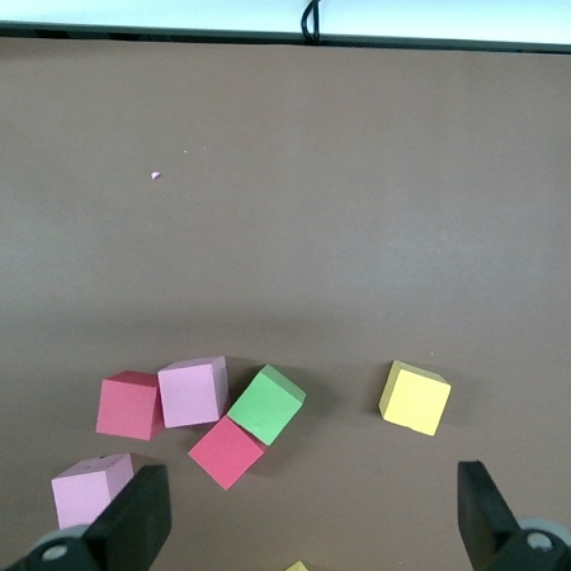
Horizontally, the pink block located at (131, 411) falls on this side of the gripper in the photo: left
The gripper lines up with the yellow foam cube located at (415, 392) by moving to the right.
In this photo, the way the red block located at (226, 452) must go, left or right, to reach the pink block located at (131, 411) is left.
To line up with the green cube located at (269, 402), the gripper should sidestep left.
